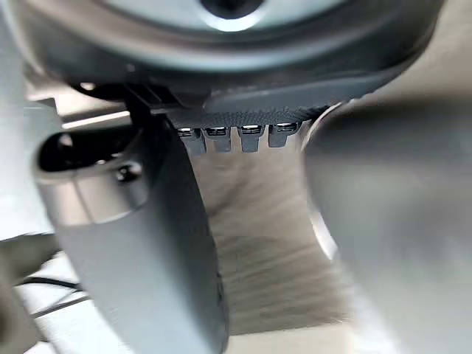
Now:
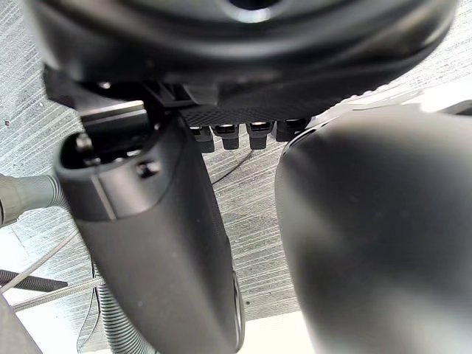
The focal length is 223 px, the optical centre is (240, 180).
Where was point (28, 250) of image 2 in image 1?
hidden
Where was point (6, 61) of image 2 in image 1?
hidden
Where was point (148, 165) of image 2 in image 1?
moved
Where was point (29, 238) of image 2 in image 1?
hidden
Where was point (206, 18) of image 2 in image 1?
moved
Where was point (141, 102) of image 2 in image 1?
moved
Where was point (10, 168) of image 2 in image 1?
hidden
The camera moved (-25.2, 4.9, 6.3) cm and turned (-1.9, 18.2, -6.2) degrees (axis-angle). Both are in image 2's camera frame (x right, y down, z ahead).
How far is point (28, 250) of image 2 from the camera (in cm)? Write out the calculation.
Same point in image 1: hidden, so can't triangulate
Depth by eye ≈ 93.0 cm
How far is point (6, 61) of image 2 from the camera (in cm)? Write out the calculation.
Same point in image 1: hidden, so can't triangulate
Depth by eye ≈ 68.6 cm
